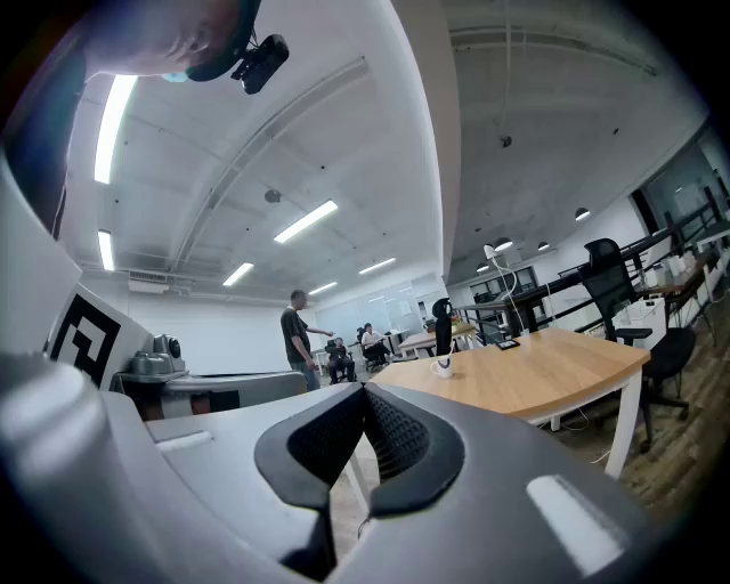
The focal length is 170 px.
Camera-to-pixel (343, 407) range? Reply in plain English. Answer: It's roughly 0.08 meters from the lens.
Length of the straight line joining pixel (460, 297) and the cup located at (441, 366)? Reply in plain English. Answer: They're about 5.86 meters apart.
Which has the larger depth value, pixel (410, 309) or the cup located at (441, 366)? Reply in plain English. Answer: Pixel (410, 309) is the more distant one.
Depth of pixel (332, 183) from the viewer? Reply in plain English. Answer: 2.59 meters.
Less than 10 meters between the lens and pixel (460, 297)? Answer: yes
